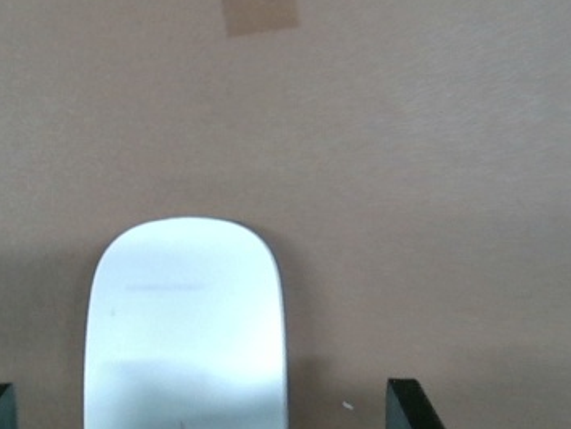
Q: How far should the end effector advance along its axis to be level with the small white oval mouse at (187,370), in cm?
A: 1.4 centimetres.
